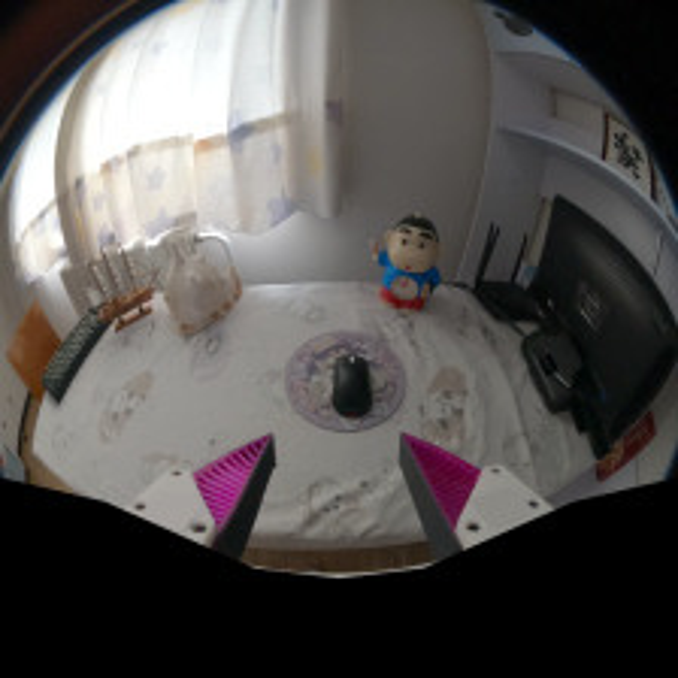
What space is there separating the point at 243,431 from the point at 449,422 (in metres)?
0.355

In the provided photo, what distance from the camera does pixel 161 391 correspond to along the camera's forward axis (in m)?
0.427

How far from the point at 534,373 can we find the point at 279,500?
57.9 cm

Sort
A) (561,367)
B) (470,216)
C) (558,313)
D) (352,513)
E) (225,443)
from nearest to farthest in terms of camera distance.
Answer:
(352,513) < (225,443) < (561,367) < (558,313) < (470,216)

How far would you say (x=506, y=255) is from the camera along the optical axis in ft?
2.762

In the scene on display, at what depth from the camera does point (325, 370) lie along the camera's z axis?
1.618 ft

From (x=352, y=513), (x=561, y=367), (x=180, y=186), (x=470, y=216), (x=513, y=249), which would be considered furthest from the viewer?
(x=513, y=249)

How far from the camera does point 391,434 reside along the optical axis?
0.411 meters

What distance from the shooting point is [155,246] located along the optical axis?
68.3cm

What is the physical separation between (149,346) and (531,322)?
1023 mm

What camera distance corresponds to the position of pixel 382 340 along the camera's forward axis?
0.554 m

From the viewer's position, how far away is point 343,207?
2.492 ft

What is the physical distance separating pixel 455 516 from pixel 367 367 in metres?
0.408

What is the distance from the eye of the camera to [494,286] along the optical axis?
68.5 centimetres

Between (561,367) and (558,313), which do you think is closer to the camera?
(561,367)

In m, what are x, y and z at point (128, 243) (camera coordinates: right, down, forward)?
(-0.741, -0.332, 0.655)

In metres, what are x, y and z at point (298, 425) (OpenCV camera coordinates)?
(-0.067, 0.143, 0.415)

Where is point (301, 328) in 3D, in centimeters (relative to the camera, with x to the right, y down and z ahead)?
(-8.3, -2.1, 57.1)

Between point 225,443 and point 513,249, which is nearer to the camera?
point 225,443

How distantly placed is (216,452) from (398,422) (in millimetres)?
307

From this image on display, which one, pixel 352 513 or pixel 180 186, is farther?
pixel 180 186

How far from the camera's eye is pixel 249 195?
0.585 m

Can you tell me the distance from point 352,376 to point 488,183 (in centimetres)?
75.2
